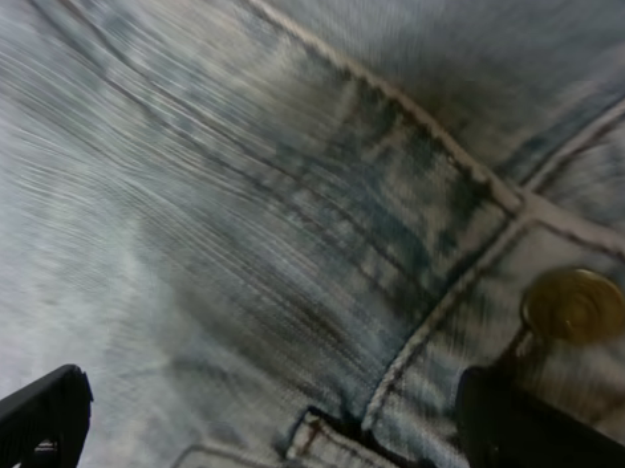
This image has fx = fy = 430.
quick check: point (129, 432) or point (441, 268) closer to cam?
point (441, 268)
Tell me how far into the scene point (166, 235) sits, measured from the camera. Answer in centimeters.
12.7
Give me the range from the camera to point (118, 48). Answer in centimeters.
11.9
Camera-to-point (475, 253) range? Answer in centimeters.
10.7
